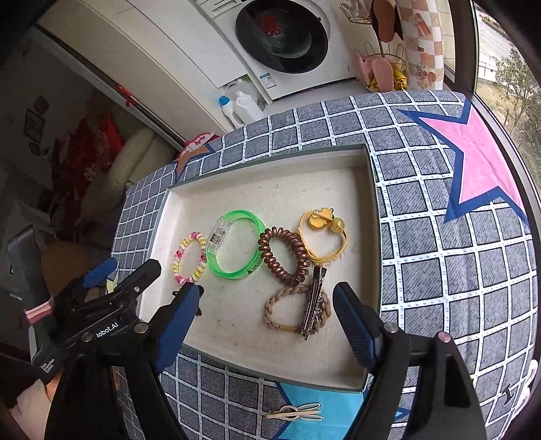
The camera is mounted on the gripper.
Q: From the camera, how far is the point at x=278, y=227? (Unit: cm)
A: 21.9 cm.
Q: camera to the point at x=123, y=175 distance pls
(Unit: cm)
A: 91.6 cm.
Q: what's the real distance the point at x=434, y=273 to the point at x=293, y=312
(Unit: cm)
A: 13.3 cm.
